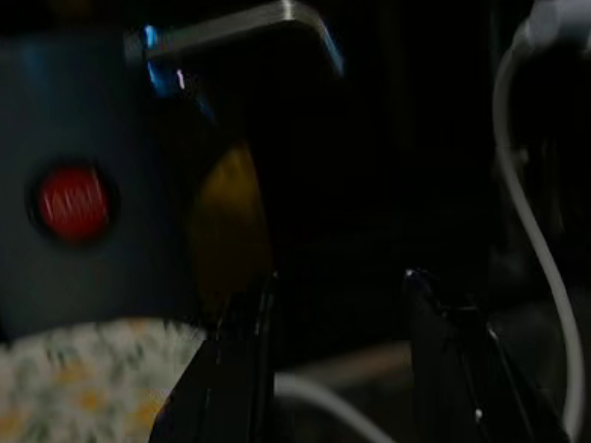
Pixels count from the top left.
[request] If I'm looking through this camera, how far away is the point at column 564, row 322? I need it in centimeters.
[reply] 49.9cm
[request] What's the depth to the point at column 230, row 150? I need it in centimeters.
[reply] 48.6cm
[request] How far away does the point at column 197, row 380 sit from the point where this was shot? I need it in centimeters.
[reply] 8.0cm
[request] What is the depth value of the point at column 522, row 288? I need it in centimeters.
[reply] 53.9cm
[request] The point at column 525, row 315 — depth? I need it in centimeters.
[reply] 51.2cm
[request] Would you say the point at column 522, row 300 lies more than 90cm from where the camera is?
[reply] No
